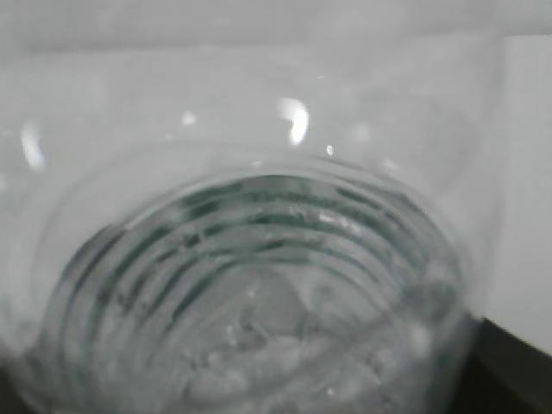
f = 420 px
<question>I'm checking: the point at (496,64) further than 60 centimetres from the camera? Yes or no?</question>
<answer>No.</answer>
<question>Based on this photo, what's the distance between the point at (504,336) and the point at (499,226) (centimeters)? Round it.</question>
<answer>Best guess: 12 centimetres.</answer>
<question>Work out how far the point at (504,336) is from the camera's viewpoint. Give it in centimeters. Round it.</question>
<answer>8 centimetres from the camera.</answer>
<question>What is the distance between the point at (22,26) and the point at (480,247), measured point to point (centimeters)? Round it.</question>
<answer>Just about 40 centimetres.</answer>
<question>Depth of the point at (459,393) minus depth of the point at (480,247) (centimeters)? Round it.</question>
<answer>Close to -10 centimetres.</answer>
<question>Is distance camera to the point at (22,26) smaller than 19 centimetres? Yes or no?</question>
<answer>No.</answer>
